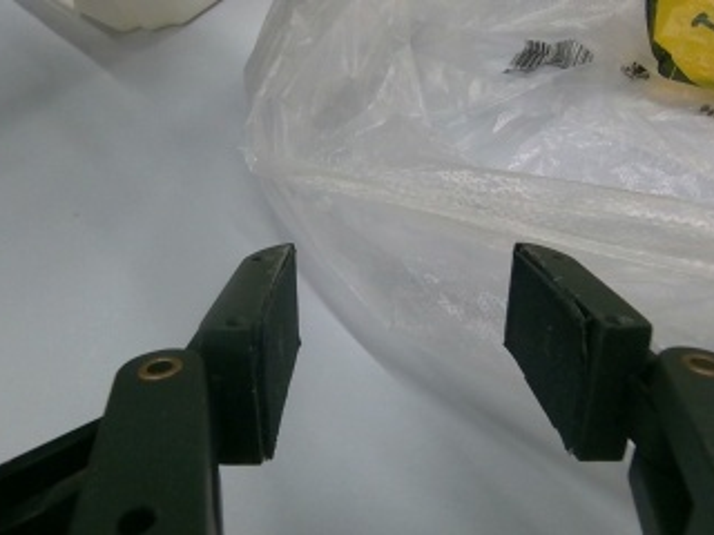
Measured from the camera, the closer of the point at <666, 393> and the point at <396, 326> is the point at <666, 393>.
The depth of the point at <1, 344> is 198 mm.
From the viewpoint of this photo, the point at <422, 290> is 167 mm away.
In camera coordinates, the point at <79, 45> has a depth of 317 mm.
The Euclidean distance from the point at <396, 326> to the point at <612, 237> measures 77 mm.
The point at <612, 237> is at a depth of 156 mm.
